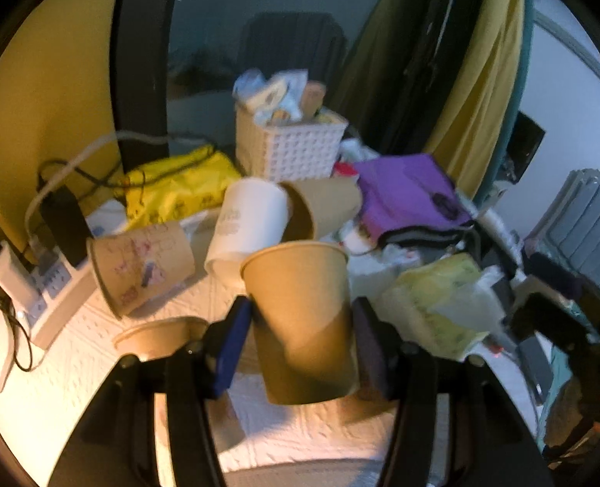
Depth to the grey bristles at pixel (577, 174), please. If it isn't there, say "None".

None

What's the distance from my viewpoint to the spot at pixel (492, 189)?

about 722mm

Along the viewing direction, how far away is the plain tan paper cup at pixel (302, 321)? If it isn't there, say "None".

about 106mm

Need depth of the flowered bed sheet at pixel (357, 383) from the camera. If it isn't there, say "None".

None

